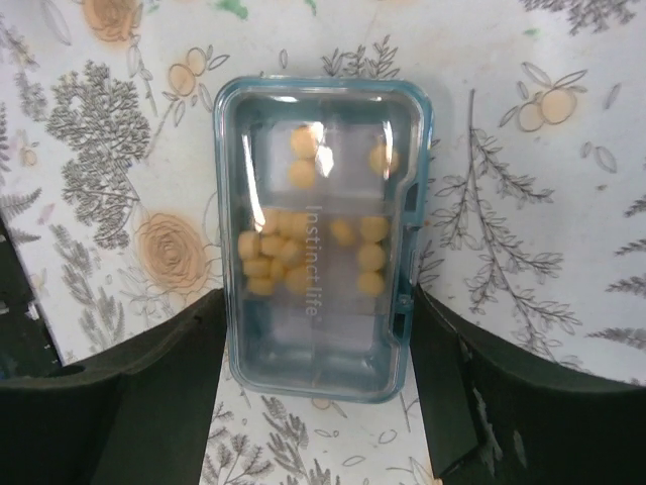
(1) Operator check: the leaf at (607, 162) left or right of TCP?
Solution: right
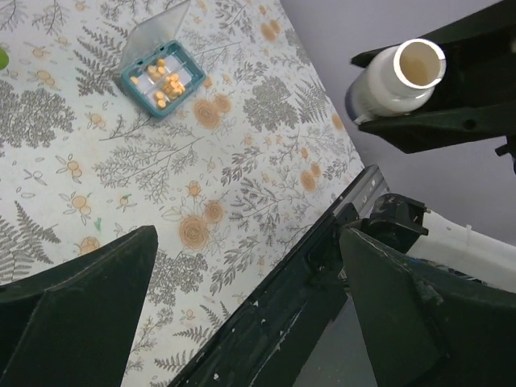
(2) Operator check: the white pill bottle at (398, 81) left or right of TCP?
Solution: right
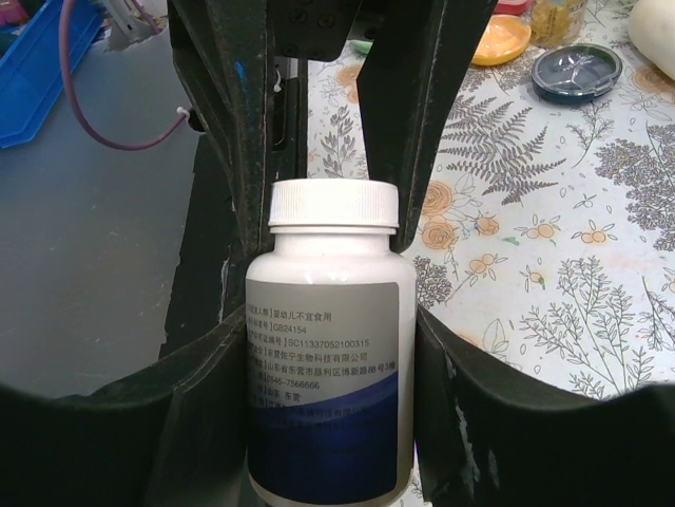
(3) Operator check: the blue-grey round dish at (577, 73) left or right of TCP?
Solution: right
